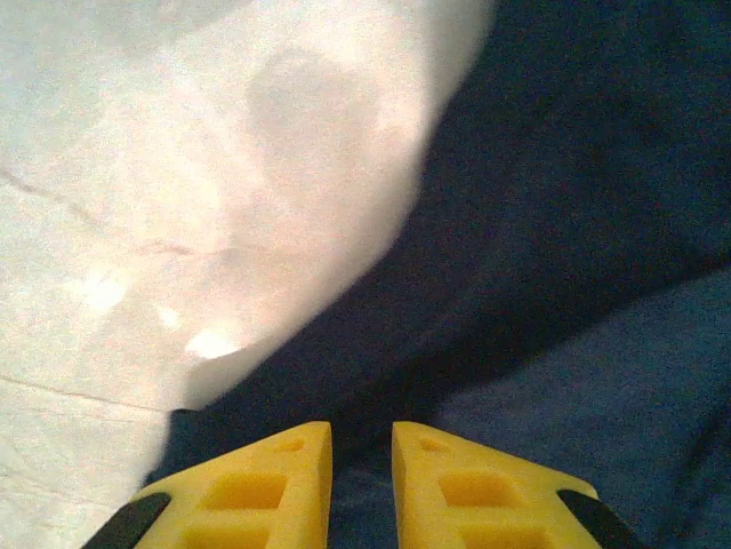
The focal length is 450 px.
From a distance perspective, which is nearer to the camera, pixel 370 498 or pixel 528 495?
pixel 528 495

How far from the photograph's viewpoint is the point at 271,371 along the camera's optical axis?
12.5 centimetres

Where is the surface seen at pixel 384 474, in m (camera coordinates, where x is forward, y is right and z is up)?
(0.137, 0.008, -0.061)

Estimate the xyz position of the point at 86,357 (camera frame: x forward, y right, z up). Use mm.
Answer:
(119, -73, -22)

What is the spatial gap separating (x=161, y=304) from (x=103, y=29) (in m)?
0.06

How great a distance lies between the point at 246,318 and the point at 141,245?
32 mm

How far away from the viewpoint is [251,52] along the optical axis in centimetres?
9.9

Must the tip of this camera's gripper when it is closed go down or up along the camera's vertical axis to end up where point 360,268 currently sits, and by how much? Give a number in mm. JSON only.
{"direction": "up", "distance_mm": 37}

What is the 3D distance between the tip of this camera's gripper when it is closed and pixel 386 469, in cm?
5.0

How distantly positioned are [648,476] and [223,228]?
15.6cm

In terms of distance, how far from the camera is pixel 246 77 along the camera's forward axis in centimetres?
10.1

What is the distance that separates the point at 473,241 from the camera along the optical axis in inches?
4.68

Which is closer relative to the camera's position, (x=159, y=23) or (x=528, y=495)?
(x=528, y=495)

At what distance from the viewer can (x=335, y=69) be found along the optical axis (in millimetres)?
102

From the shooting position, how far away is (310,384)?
0.418 ft

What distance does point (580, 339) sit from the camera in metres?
0.13

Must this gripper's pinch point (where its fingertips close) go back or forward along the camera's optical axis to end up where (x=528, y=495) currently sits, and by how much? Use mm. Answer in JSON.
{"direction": "back", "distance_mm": 30}

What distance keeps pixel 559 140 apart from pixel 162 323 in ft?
0.37

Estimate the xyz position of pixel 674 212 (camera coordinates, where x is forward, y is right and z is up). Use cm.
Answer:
(12.1, 8.6, 1.7)

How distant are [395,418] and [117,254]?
88 millimetres

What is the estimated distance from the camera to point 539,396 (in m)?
0.13

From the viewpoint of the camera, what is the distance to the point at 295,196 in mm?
110

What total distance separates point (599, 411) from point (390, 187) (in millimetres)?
95

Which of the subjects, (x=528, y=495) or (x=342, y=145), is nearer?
(x=528, y=495)

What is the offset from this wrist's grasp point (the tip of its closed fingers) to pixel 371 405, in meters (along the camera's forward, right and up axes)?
(0.038, 0.003, -0.002)

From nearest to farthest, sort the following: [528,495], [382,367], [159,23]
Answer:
[528,495] → [159,23] → [382,367]

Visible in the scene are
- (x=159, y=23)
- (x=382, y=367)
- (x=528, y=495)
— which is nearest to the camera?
(x=528, y=495)
